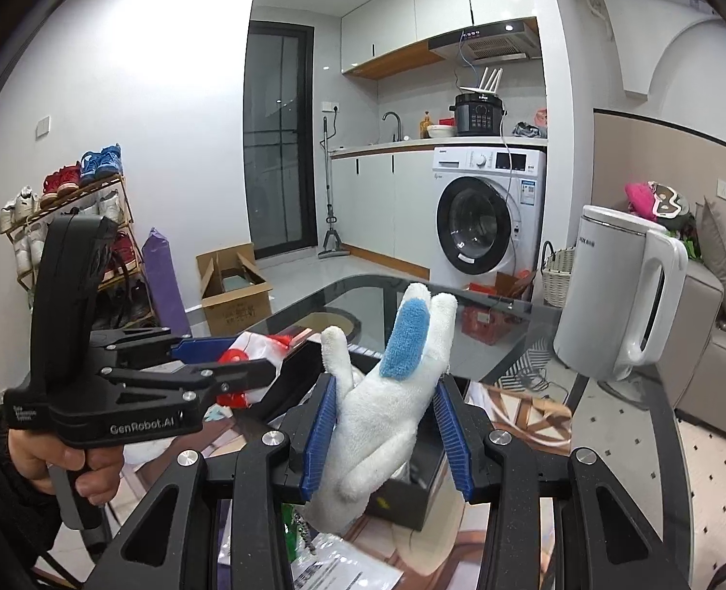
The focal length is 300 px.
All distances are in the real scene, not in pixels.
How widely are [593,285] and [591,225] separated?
0.08 metres

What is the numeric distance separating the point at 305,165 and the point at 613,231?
2411 millimetres

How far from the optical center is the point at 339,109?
2.23m

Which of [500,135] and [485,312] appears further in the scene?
[500,135]

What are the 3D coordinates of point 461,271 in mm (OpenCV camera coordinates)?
(488, -120, 1421)

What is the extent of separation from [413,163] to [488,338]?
1512 millimetres

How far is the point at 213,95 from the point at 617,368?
1835 millimetres

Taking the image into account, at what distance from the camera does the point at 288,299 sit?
1.75 meters

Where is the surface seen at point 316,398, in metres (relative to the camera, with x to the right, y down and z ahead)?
(-0.016, 0.035, 0.096)

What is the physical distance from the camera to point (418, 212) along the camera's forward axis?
174.9 cm

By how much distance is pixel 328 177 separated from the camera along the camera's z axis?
239.1 centimetres

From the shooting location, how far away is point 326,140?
227.7 centimetres

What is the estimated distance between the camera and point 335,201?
8.001ft

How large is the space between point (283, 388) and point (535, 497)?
268mm

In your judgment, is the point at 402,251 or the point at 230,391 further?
the point at 402,251

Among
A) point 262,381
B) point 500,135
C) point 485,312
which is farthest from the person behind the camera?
point 500,135

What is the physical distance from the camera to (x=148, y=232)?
1192mm

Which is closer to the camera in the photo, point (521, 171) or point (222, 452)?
point (222, 452)

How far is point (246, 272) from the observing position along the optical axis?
1385mm

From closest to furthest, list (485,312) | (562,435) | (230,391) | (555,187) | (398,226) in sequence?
1. (230,391)
2. (562,435)
3. (485,312)
4. (555,187)
5. (398,226)

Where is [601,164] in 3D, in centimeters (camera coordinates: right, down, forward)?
(130.9, -76.2, 112.8)

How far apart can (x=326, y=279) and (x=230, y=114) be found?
1253 mm

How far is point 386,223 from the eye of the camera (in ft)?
6.69
